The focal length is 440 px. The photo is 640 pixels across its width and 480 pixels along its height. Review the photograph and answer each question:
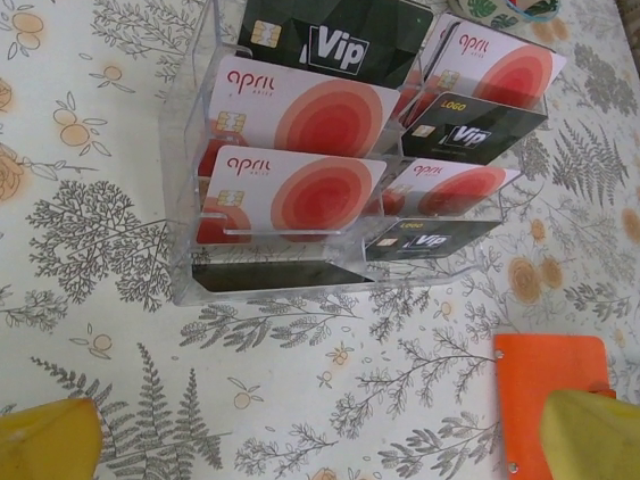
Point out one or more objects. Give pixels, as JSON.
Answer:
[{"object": "clear tray", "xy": [188, 208]}]

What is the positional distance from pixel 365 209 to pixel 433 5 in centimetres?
26.6

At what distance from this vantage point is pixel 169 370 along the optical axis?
0.688 ft

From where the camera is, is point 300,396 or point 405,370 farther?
point 405,370

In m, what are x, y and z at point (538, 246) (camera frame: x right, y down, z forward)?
(0.190, 0.006, 0.389)

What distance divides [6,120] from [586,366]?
0.379m

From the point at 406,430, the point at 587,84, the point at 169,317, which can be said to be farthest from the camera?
the point at 587,84

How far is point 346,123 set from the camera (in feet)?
0.673

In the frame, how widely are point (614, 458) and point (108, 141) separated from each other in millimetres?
234

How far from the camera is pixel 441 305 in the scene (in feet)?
1.022

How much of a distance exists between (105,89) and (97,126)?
23 millimetres

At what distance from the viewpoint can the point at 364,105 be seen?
202 millimetres

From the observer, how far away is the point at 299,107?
0.189 metres

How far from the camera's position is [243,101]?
177 millimetres

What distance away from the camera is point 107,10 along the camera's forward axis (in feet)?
0.794

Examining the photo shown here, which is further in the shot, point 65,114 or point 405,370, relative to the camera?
point 405,370

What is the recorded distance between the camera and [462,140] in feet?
0.838

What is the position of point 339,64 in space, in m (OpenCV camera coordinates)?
(0.008, -0.077, 0.196)
